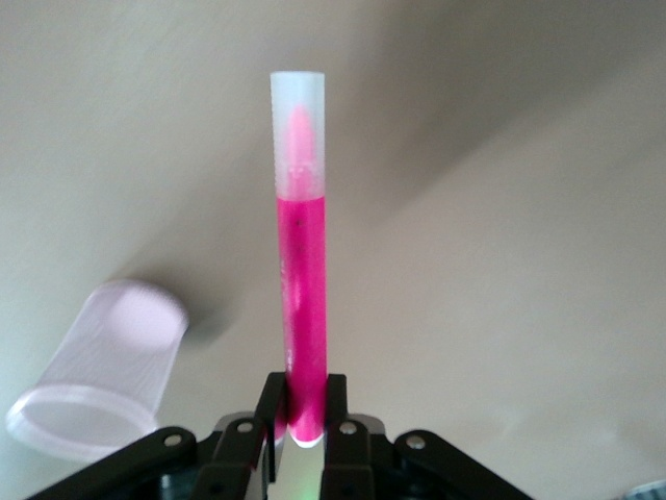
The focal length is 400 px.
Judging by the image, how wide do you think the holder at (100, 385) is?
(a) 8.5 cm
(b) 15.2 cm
a
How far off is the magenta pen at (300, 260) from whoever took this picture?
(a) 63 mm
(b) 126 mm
b
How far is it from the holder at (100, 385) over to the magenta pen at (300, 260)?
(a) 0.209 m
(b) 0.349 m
a
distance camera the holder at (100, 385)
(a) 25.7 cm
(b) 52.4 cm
a
